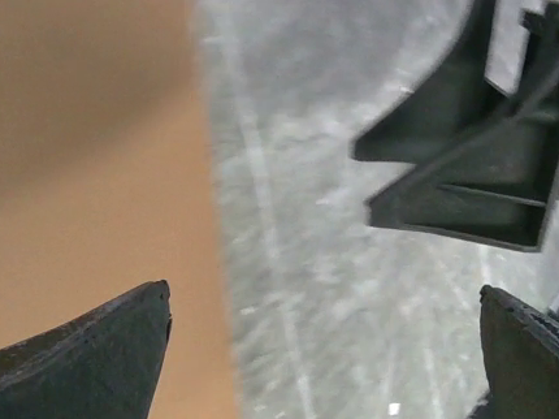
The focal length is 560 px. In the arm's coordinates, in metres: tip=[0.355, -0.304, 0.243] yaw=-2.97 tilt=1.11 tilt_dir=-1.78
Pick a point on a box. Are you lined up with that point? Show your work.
Box: pixel (12, 168)
Where the gripper would land if it went straight down: (135, 286)
Error right in the picture ~ -0.057 m
Error up in the picture ~ 0.051 m
Picture right, in the arm's axes = (cos(yaw), sin(yaw)) = (cos(-2.97), sin(-2.97)) = (-0.985, -0.171)
Picture up, in the arm's axes = (-sin(yaw), cos(yaw)) = (0.171, -0.985)
Move = error right * picture right + error up * picture up = -0.057 * (-0.985, -0.171) + 0.051 * (0.171, -0.985) = (0.065, -0.040) m
New position = tip + move = (0.355, -0.304) + (0.065, -0.040) = (0.420, -0.344) m
Distance to move = sqrt(0.065**2 + (-0.040)**2) = 0.076 m
Lined up (within 0.02 m)? 0.076 >= 0.02, so no
